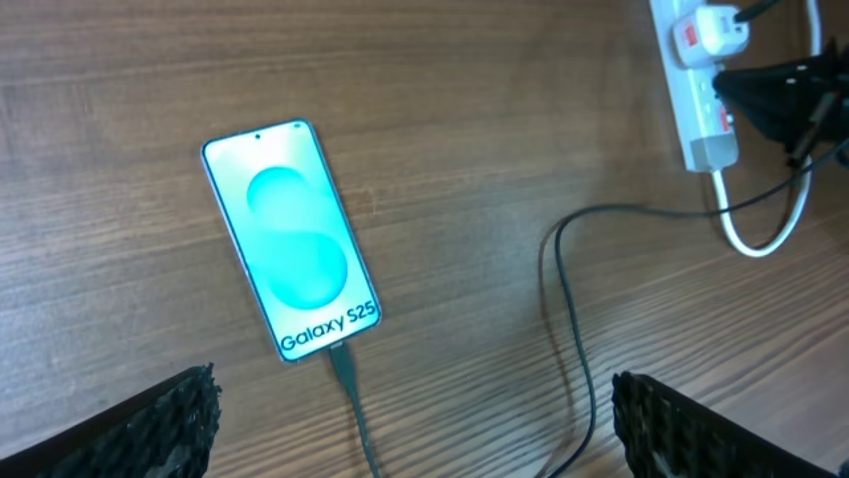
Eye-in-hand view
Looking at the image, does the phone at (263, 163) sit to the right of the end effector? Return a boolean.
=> False
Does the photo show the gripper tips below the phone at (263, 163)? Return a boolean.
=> True
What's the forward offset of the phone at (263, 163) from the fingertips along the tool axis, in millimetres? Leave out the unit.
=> 192
